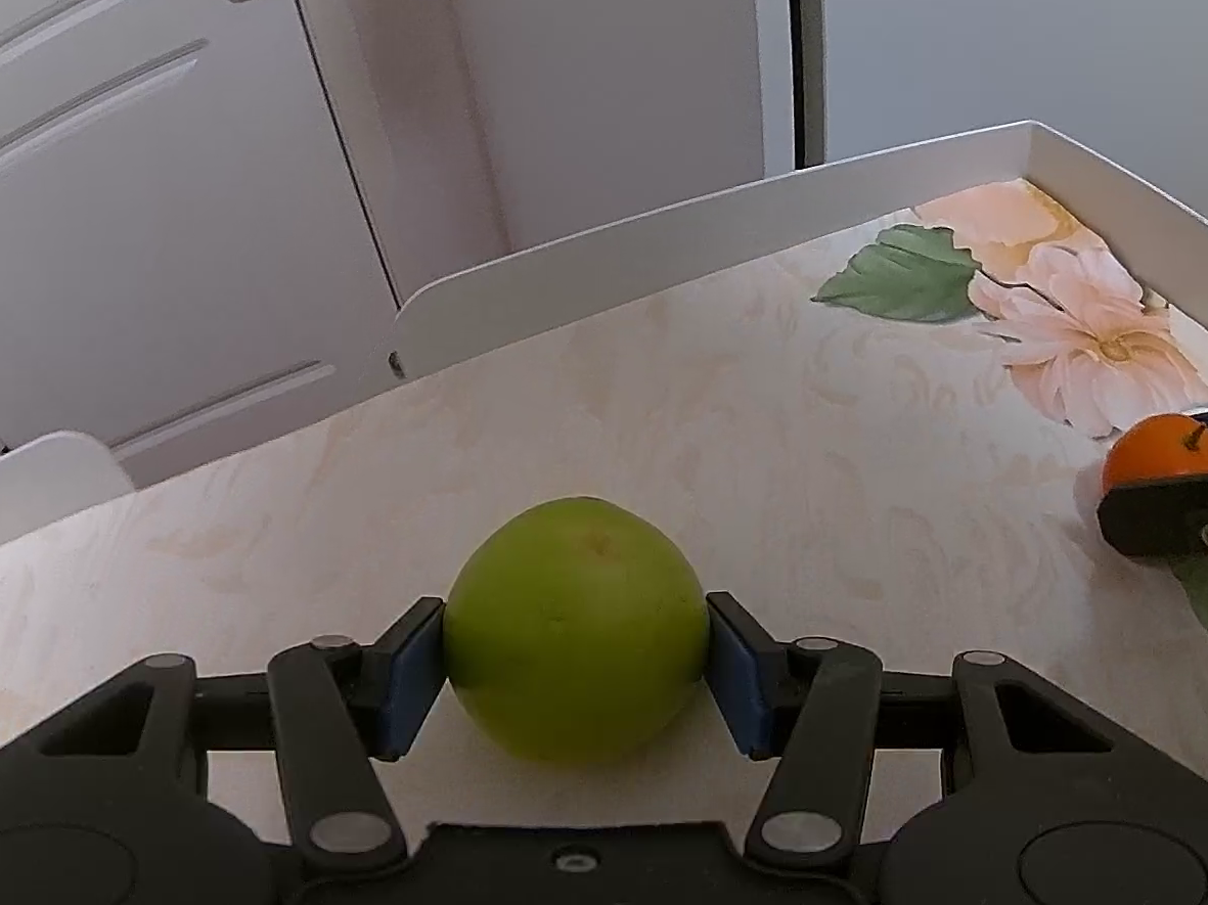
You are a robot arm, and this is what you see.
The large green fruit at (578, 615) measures 0.046 m across.
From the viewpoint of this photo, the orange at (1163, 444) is 0.150 m away.
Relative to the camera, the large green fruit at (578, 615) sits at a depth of 0.120 m.
